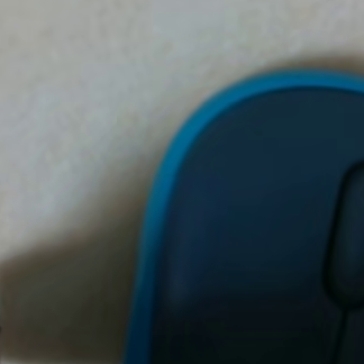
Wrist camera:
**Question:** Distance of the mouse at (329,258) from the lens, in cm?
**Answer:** 9.6 centimeters

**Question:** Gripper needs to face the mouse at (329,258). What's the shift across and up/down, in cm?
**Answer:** right 1.0 centimeters; up 2.5 centimeters

